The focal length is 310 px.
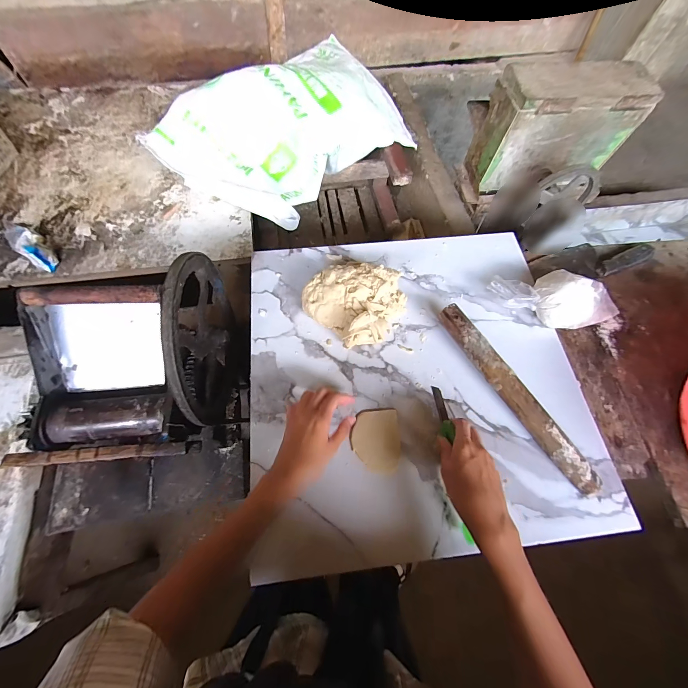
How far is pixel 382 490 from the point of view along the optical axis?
0.40 meters

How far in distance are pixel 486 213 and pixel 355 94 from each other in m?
0.48

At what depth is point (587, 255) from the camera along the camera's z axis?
57.4 cm

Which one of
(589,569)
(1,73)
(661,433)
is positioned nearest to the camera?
(661,433)

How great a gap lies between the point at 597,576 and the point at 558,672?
163.3 cm

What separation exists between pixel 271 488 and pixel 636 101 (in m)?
1.10

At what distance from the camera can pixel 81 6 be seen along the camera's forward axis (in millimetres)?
913

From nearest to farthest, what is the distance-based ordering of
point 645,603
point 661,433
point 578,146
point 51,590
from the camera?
point 661,433 → point 51,590 → point 578,146 → point 645,603

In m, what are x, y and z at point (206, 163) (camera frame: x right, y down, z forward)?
(-0.370, -0.486, 0.825)

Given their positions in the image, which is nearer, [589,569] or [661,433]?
[661,433]

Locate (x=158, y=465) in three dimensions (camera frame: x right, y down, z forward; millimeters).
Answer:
(-371, 243, 615)

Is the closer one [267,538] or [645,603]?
[267,538]

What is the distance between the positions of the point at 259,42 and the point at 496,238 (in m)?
1.14

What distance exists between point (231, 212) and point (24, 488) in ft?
2.52

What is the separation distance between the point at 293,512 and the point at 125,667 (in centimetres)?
19.1

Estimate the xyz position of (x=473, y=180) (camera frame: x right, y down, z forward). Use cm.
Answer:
(36.3, -46.0, 86.1)

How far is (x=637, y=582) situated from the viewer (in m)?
1.24

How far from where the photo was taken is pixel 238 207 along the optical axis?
857 mm

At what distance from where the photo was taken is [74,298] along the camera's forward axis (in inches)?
15.28

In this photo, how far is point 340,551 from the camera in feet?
1.24

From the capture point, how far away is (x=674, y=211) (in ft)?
5.36

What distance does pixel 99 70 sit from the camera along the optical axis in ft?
3.39
